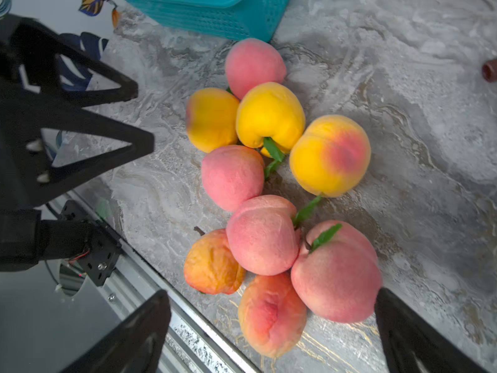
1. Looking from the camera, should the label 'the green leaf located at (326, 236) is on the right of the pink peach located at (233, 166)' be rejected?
no
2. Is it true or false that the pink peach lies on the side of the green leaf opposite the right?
true
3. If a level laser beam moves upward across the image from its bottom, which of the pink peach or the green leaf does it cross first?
the green leaf
